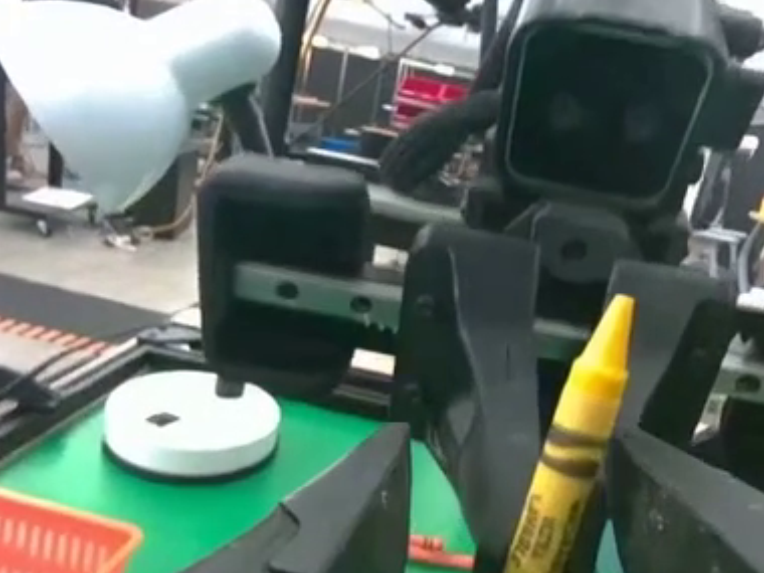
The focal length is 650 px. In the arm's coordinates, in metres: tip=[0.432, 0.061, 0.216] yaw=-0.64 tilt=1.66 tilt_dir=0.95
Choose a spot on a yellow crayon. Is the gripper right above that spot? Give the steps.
Yellow crayon: at (592, 397)
Spot straight below the gripper: (502, 491)
Error right in the picture ~ 0.008 m
Error up in the picture ~ -0.009 m, after correcting for the viewing angle (in raw pixels, the point is above the landing spot)
Picture right, in the arm's axes = (cos(yaw), sin(yaw)) = (cos(-0.64), sin(-0.64)) = (0.802, -0.597)
Picture up, in the arm's axes = (-sin(yaw), cos(yaw)) = (0.597, 0.802)
Move = error right * picture right + error up * picture up = 0.008 * (0.802, -0.597) + (-0.009) * (0.597, 0.802) = (0.001, -0.012) m
New position = tip + move = (0.432, 0.061) + (0.001, -0.012) = (0.433, 0.049) m
Distance to move = sqrt(0.001**2 + (-0.012)**2) = 0.012 m
Lined up (within 0.02 m)? 0.012 < 0.02, so yes
